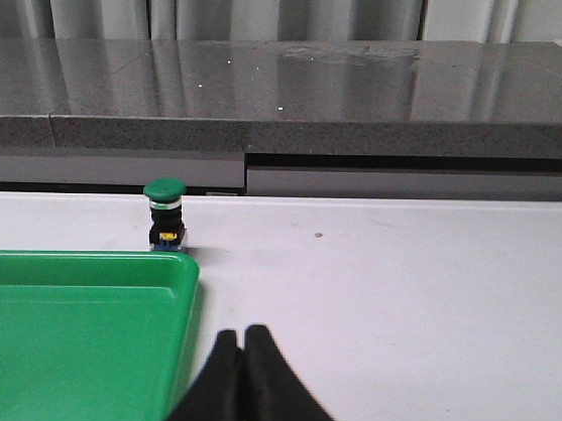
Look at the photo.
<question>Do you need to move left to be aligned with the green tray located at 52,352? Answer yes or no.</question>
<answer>yes</answer>
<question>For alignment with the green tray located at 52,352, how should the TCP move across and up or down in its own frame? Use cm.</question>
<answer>left: 14.1 centimetres, down: 14.4 centimetres</answer>
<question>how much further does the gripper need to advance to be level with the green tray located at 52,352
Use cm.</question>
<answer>21.9 centimetres</answer>
